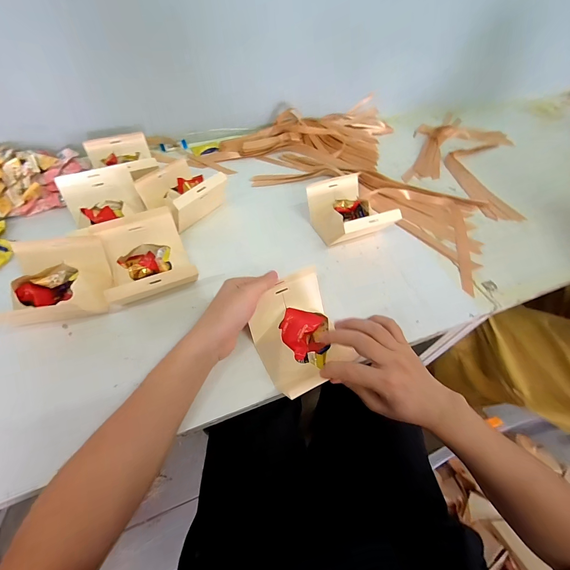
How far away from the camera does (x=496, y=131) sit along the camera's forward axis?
0.881 meters

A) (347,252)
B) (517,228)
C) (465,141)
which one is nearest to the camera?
(347,252)

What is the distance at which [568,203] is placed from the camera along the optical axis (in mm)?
714

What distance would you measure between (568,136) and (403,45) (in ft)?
2.140

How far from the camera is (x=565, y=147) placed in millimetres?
938

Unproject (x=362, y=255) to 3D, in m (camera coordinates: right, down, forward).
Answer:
(0.153, -0.059, 0.569)

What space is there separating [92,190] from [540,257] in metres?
0.921

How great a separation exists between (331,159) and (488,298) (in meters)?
0.483

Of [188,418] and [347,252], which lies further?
[347,252]

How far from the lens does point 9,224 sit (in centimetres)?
54.3

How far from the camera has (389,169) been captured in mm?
752

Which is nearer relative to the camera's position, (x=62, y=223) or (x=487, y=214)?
(x=62, y=223)

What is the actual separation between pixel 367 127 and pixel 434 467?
3.035 ft

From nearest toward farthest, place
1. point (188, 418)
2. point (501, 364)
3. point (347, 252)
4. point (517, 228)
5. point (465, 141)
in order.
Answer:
point (188, 418)
point (347, 252)
point (517, 228)
point (501, 364)
point (465, 141)

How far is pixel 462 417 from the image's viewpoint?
357mm

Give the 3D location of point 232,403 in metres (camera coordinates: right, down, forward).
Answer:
(-0.072, 0.163, 0.396)

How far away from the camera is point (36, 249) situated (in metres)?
0.446

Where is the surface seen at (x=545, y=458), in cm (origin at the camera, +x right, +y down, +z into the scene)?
(61.8, 41.2, 68.3)

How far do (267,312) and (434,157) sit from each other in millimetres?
680

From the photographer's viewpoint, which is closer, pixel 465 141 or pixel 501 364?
pixel 501 364

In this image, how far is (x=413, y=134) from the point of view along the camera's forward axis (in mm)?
864

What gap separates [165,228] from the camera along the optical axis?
512mm

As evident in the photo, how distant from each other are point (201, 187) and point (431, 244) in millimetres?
475
